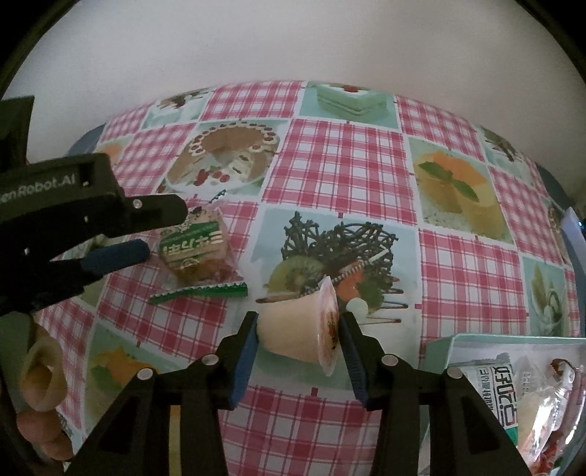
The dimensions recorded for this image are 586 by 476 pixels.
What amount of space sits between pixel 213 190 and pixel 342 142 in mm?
130

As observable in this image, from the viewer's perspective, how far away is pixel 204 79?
10.52 inches

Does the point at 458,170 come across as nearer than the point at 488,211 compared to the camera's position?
No

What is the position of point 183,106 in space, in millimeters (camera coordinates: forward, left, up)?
(238, 163, 217)

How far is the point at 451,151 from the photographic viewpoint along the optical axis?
192mm

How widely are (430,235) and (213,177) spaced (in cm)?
19.1

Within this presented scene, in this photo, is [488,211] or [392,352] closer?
[392,352]

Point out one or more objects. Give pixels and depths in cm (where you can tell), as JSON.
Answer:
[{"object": "light green tray", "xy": [513, 339]}, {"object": "beige ring", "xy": [42, 377]}, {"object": "pale orange jelly cup", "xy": [293, 330], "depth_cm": 9.9}]

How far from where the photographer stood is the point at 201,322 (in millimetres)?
131

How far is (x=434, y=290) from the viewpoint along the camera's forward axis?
0.133 metres

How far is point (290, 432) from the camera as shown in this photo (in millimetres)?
99

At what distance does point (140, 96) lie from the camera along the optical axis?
0.946 ft

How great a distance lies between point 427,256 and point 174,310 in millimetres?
182

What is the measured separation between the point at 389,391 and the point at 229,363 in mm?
59

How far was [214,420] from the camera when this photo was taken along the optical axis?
4.9cm

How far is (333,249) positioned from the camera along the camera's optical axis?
0.150 metres

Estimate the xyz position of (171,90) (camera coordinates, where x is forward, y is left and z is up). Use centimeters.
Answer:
(28.4, 23.4, 31.3)

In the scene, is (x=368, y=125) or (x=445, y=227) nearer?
(x=445, y=227)
